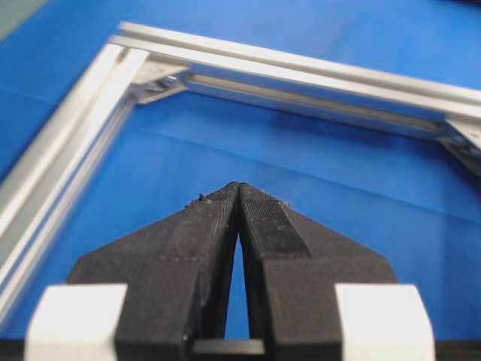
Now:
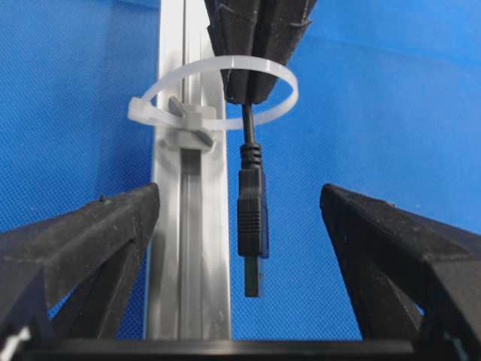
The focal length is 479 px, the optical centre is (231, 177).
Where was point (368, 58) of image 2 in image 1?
out of view
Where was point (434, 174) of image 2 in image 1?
out of view
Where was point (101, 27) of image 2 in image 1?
[439, 238]
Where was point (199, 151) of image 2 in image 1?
out of view
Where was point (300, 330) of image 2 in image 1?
out of view
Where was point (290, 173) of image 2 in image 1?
out of view
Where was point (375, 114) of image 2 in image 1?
out of view
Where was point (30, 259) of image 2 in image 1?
on the gripper
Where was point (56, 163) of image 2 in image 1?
out of view
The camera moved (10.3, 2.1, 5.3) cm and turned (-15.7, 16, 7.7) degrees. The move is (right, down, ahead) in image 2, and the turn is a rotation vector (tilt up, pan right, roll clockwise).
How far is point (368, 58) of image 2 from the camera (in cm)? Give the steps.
In image 1: out of view, so can't triangulate
Estimated depth ~ 27.2 cm
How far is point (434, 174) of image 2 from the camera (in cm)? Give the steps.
In image 1: out of view, so can't triangulate
Estimated depth ~ 24.5 cm
